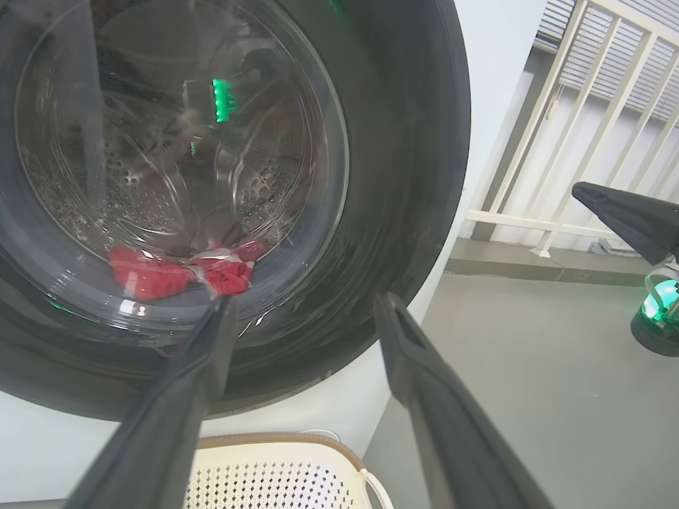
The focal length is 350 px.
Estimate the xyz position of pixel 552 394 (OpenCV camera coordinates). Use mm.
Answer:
(545, 361, 903)

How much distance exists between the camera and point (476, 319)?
117.5 cm

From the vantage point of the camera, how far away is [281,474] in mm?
461

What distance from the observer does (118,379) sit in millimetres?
305

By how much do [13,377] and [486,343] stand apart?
3.575 feet

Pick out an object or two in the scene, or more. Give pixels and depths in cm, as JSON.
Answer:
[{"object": "large round washing machine door", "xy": [410, 211], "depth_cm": 31.4}]

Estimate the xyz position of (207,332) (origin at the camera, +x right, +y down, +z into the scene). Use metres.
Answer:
(-0.033, 0.020, 0.083)

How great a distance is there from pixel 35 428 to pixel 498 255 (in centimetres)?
159.9

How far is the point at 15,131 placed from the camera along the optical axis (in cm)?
25.8

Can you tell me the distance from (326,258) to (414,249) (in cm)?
8.3

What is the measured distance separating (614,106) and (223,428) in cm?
173.6

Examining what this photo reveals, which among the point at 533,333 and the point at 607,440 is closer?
the point at 607,440

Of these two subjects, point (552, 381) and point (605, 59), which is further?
point (605, 59)

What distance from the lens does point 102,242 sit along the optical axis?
341mm

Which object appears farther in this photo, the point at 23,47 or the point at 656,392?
the point at 656,392

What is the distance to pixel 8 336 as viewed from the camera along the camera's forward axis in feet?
0.842

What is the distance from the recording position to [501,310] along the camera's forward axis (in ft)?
4.172

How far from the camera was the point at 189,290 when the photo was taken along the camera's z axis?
37.9cm
